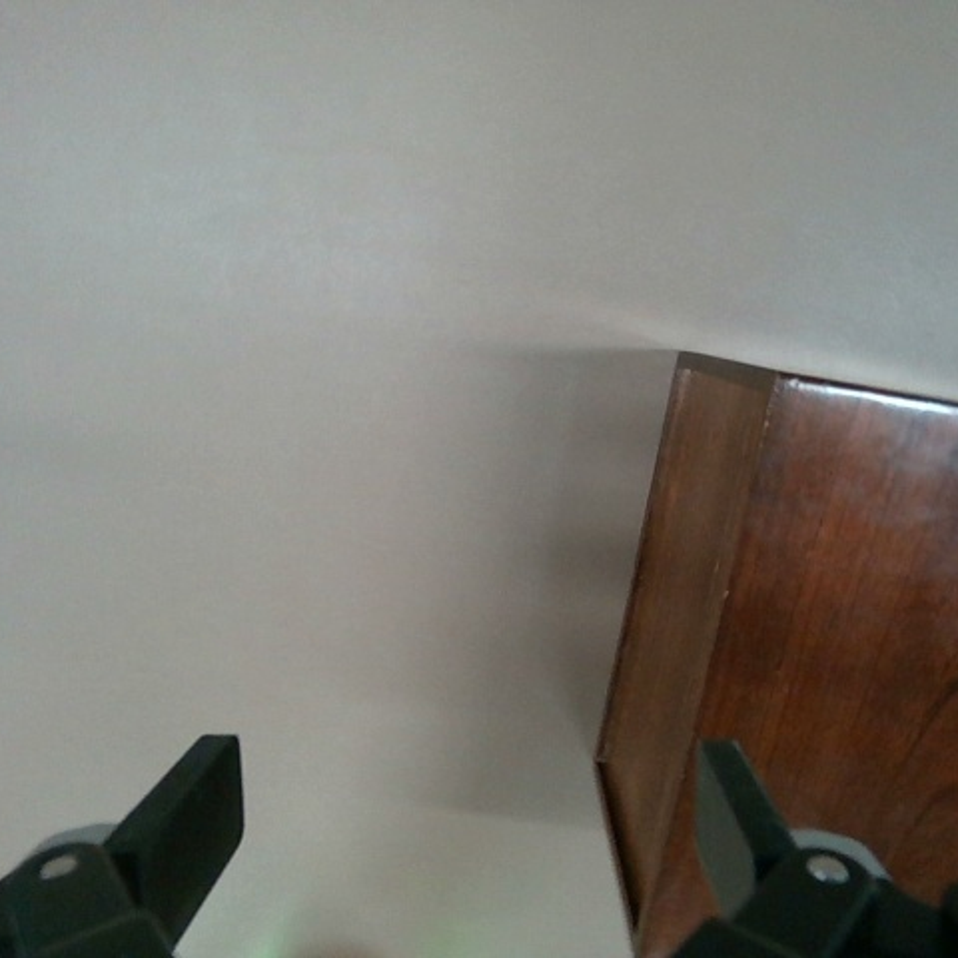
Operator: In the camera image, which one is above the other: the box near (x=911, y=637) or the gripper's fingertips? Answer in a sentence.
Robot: The box near (x=911, y=637) appears above the gripper's fingertips in the camera image.
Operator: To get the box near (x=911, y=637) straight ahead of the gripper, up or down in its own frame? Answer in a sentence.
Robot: Move down.
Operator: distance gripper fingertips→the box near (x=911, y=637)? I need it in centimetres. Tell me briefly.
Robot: 32.4 centimetres away.
